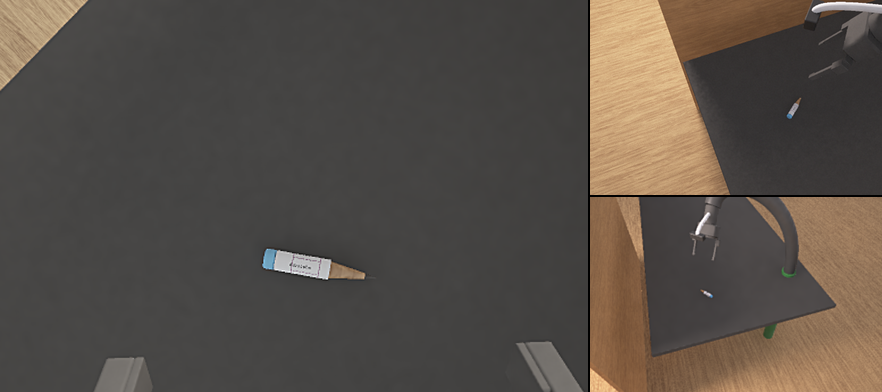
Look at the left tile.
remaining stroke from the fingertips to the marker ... 0.200 m.
